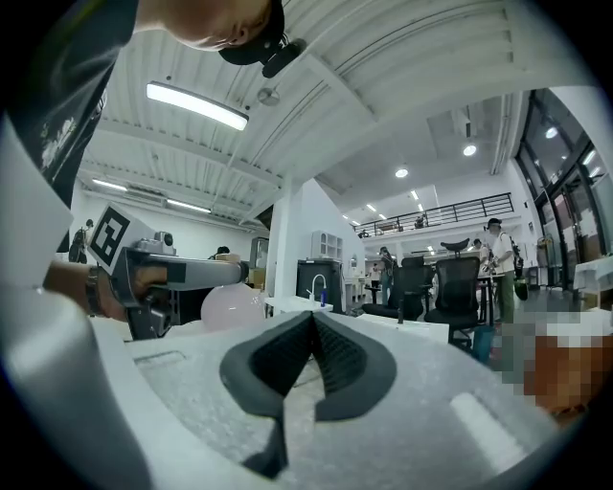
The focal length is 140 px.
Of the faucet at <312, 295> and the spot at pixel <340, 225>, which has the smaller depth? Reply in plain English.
Between the faucet at <312, 295> and the spot at pixel <340, 225>, the one more in the foreground is the faucet at <312, 295>.
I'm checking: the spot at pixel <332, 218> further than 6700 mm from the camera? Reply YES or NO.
NO.
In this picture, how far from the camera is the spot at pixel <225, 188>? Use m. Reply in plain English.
Relative to the camera, the spot at pixel <225, 188> sits at a depth of 2.982 m.
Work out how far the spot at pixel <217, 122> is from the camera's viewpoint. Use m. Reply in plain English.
From where the picture was taken, the spot at pixel <217, 122> is about 1.377 m away.
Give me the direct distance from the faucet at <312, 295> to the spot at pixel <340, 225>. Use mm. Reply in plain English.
Taking depth into account, the faucet at <312, 295> and the spot at pixel <340, 225> are 3331 mm apart.
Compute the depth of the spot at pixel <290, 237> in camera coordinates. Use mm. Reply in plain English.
From the viewpoint of this photo, the spot at pixel <290, 237> is 2152 mm away.
